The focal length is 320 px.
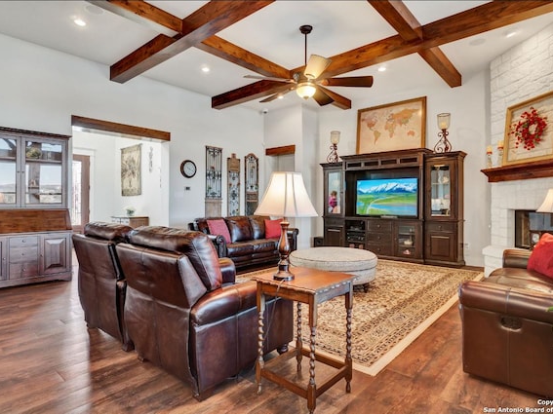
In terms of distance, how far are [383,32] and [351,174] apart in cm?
330

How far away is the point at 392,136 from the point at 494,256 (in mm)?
2967

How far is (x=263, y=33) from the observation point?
4.18 meters

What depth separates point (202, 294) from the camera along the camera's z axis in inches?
74.1

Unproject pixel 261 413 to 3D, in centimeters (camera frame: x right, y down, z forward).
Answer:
(-8, 112, 174)

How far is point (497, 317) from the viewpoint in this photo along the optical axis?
1.97 metres

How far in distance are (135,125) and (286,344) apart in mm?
4769

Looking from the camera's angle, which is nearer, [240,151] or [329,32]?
[329,32]

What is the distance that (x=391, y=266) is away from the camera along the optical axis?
553cm

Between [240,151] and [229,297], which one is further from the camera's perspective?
[240,151]

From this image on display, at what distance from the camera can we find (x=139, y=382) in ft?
6.70

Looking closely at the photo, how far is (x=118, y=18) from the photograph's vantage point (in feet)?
12.7

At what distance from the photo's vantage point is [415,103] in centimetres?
634

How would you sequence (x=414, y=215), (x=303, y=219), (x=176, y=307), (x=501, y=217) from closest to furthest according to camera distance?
(x=176, y=307), (x=501, y=217), (x=414, y=215), (x=303, y=219)

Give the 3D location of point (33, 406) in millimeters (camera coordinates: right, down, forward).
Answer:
(-1355, 1116, 1805)

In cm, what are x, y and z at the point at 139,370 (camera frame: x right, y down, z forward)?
(-92, 111, 219)

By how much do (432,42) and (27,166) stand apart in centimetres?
558

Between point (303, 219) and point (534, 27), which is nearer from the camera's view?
point (534, 27)

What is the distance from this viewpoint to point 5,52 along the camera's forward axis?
430cm

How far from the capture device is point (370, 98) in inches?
273

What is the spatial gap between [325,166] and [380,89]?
6.22 feet

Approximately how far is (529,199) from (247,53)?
4473 mm

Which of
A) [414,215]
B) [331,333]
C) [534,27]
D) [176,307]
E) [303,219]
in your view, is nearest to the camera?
[176,307]
